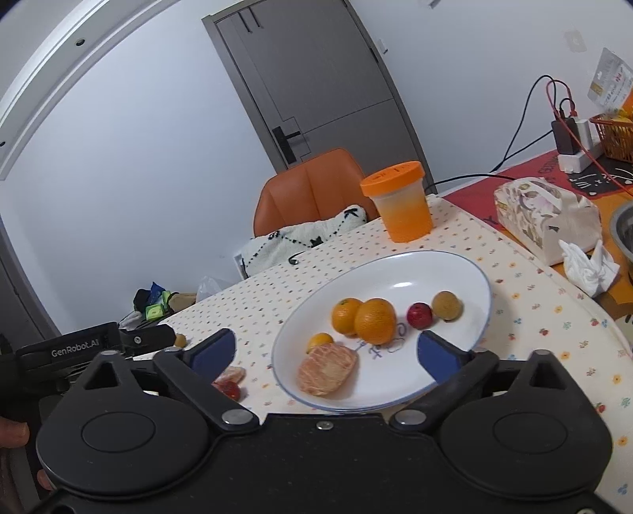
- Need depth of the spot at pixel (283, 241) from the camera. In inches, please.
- It's roughly 38.1 inches from the lens.
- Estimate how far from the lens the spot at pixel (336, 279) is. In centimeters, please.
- Roughly 34.9 centimeters from the viewpoint.
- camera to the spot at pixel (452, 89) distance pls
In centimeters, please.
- That's 102.1 centimeters.
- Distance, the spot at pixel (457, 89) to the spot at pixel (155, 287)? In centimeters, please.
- About 213.2 centimeters apart.
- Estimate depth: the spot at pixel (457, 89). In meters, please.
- Depth: 0.986 meters.
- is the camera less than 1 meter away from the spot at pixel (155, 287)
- No.
